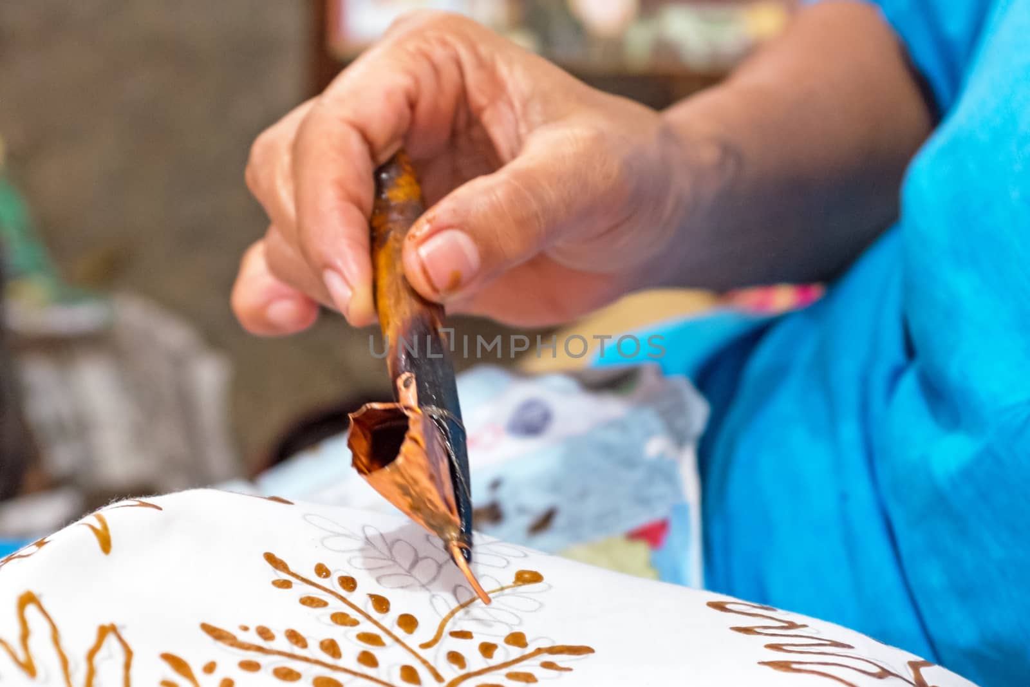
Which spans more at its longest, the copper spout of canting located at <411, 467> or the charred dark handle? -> charred dark handle
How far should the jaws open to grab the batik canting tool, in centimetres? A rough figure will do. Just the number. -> 3
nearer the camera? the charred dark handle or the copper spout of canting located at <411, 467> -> copper spout of canting
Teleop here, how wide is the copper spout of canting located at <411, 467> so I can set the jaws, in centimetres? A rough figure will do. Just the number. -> 2
